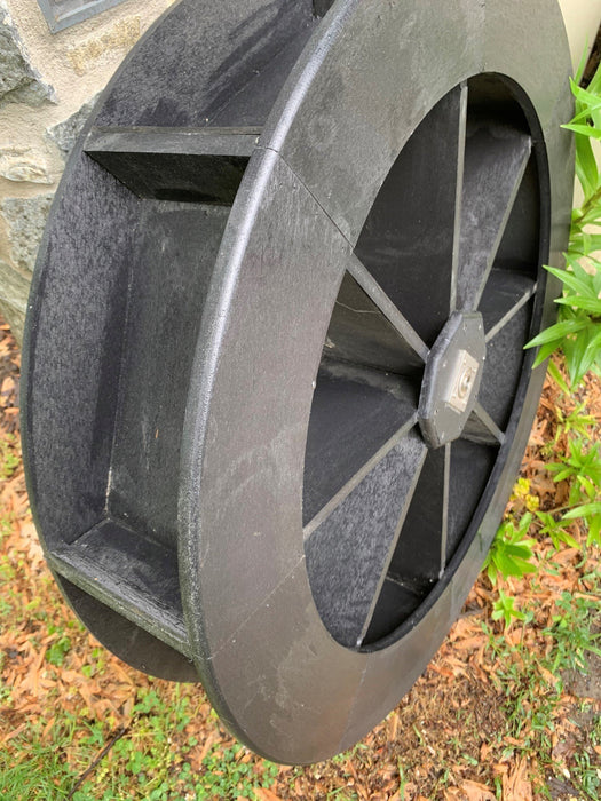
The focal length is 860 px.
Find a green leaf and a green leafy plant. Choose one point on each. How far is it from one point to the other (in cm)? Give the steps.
Green leaf: pixel (558, 332), depth ~ 103.8 cm
Green leafy plant: pixel (511, 550), depth ~ 118.7 cm
Difference in the image plane ~ 28.9 cm
Depth difference = 118.7 - 103.8 = 14.9 cm
Total distance = sqrt(difference in the image plane**2 + depth difference**2) = sqrt(28.9**2 + 14.9**2) = 32.5 cm
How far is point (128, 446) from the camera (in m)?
0.847
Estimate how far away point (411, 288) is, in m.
0.865
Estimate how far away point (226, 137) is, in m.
0.693
